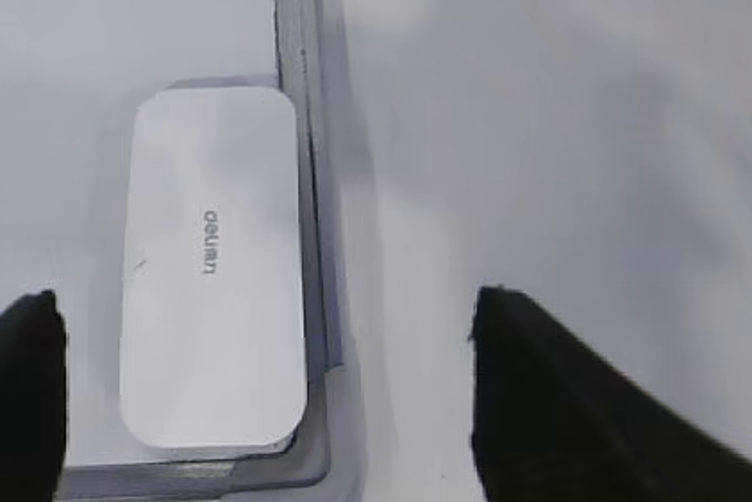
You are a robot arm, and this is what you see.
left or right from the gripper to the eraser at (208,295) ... left
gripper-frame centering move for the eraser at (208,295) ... left: 0.017 m / down: 0.092 m
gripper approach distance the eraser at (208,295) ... 0.154 m
